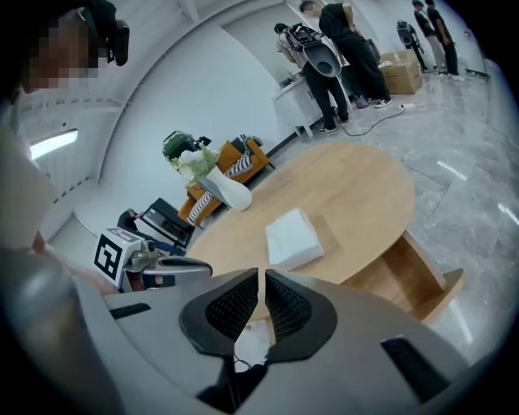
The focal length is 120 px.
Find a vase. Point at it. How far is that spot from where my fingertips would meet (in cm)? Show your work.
Where the fingertips would meet: at (253, 267), depth: about 10.7 cm
Vase: at (231, 192), depth: about 46.1 cm
Ahead = object depth - fingertip depth = 46.1 - 10.7 = 35.4 cm
Right of the fingertips: about -10.8 cm
Down from the fingertips: about -12.0 cm
Straight-line distance = sqrt(ahead^2 + right^2 + down^2) = sqrt(35.4^2 + (-10.8)^2 + (-12.0)^2) = 38.9 cm
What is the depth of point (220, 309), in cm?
6.5
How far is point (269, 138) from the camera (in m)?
1.966
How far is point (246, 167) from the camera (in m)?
1.540
